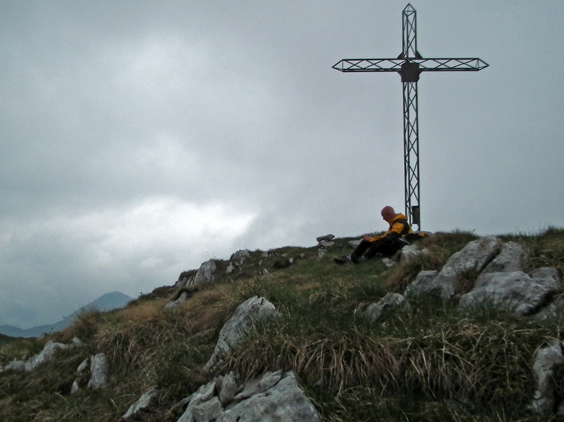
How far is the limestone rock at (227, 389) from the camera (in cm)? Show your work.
Endpoints: (220, 376), (228, 403)
Real span ≈ 31.6 cm
Span in the image = √((228 − 220)² + (403 − 376)²) = 28 px
Focal length ≈ 470 px
Distance = focal length × real span / span in the image = 470 × 31.6 / 28 = 530.4 cm
